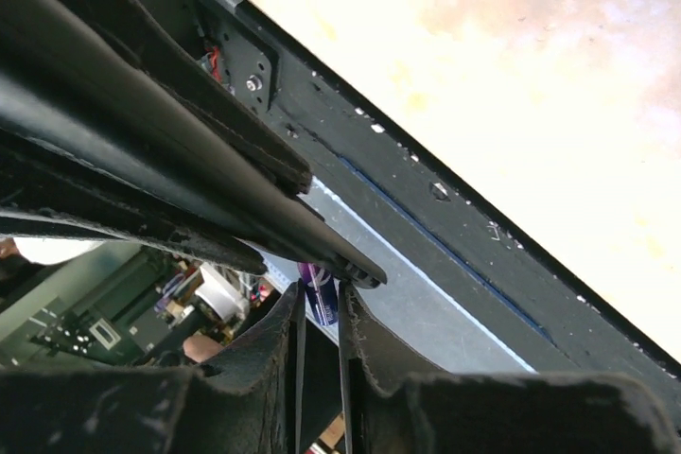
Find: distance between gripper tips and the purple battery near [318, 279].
1.4 cm
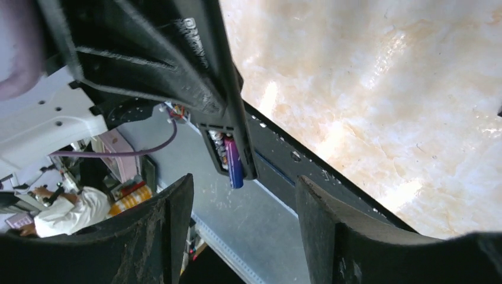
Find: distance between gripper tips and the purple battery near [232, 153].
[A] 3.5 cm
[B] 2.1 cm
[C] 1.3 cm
[A]
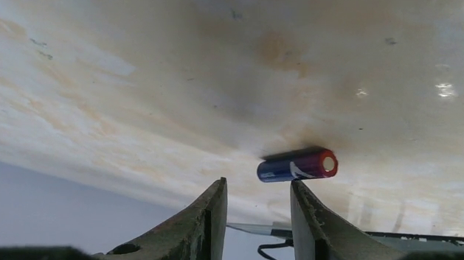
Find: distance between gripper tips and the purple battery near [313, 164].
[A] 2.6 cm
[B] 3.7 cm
[B]
